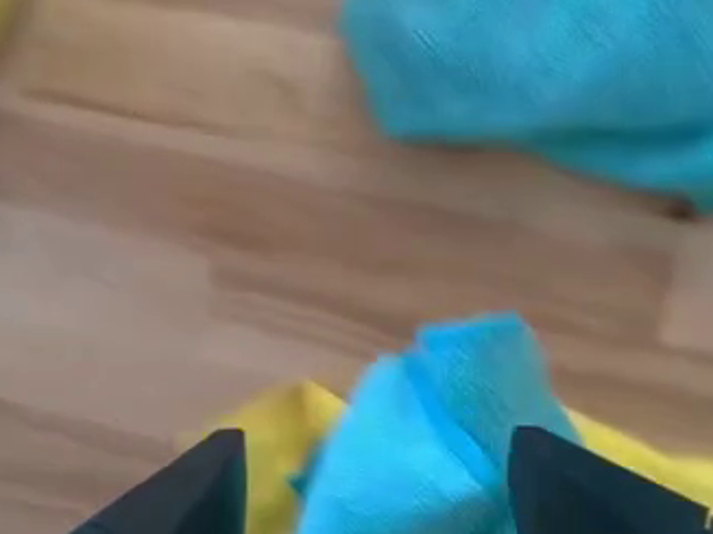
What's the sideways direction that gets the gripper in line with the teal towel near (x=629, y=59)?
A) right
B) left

A) right

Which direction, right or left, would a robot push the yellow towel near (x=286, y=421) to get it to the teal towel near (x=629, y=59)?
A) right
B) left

A) right

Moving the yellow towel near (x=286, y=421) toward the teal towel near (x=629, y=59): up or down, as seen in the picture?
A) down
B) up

B) up

